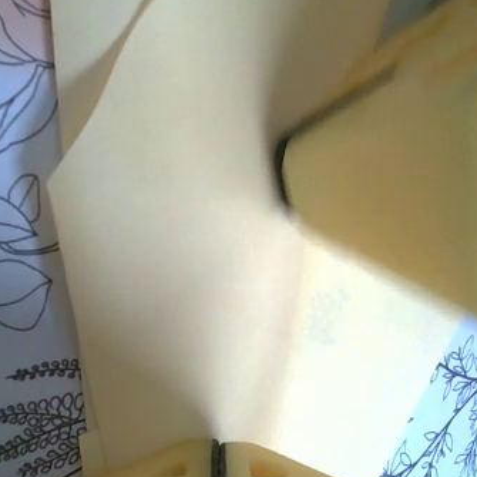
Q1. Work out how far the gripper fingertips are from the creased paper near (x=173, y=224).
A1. 4.3 cm

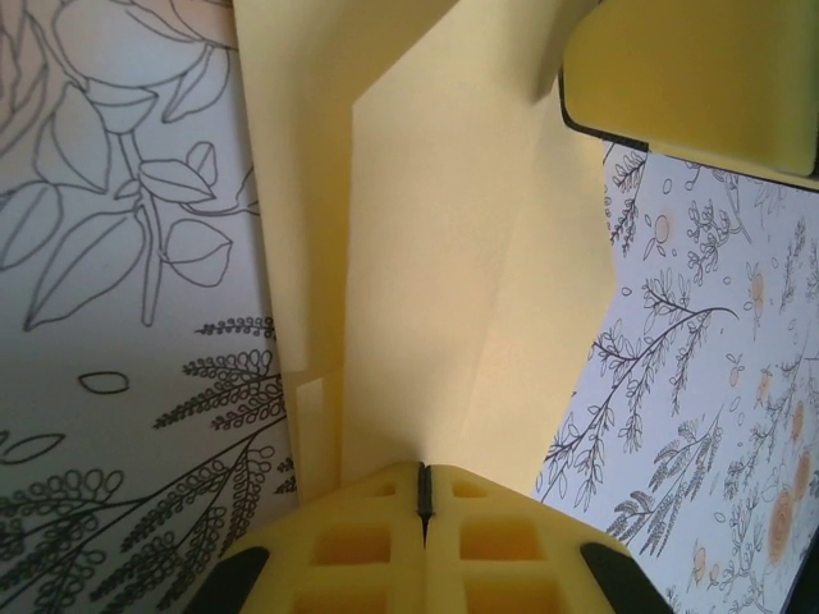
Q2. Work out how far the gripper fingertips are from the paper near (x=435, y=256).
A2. 4.4 cm

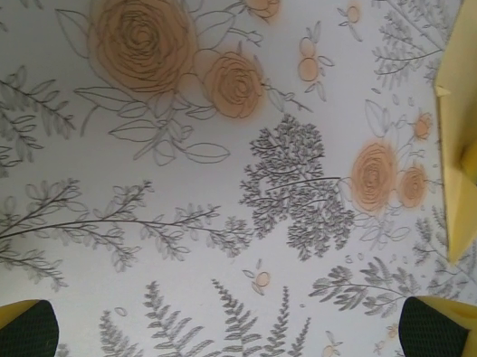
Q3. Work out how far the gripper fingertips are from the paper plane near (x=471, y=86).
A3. 25.0 cm

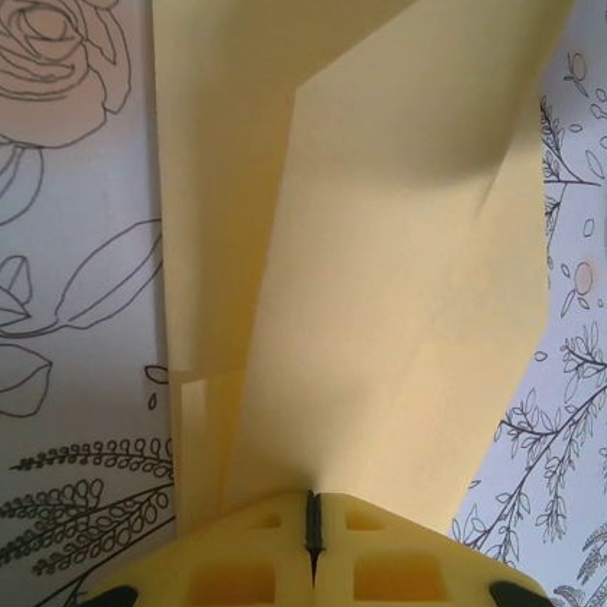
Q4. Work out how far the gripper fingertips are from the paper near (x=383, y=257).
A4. 4.7 cm

